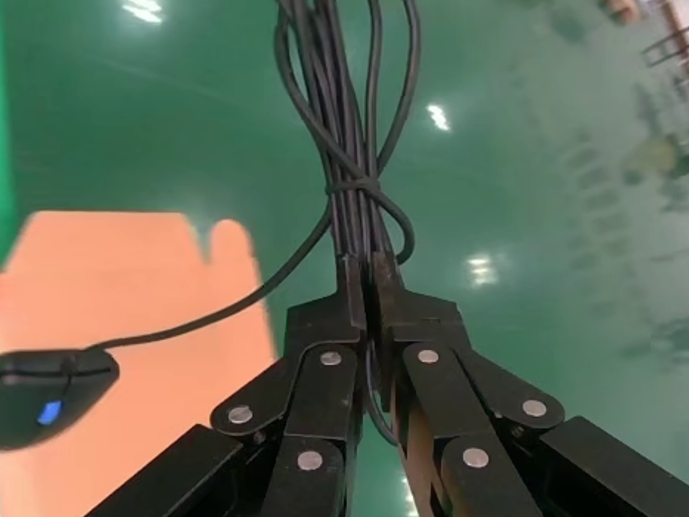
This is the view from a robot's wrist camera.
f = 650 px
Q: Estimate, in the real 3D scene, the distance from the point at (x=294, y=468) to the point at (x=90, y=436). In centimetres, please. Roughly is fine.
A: Close to 42 cm.
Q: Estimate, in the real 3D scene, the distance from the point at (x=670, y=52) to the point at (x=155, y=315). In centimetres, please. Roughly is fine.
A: Close to 487 cm.
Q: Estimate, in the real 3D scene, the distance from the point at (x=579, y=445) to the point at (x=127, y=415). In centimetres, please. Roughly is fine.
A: Close to 44 cm.
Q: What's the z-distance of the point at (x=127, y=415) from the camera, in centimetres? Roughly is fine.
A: The point at (x=127, y=415) sits about 47 cm away.
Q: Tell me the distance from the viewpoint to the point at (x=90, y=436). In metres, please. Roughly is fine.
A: The point at (x=90, y=436) sits about 0.45 m away.
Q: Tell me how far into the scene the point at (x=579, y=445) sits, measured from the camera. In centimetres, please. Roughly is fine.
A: Close to 9 cm.
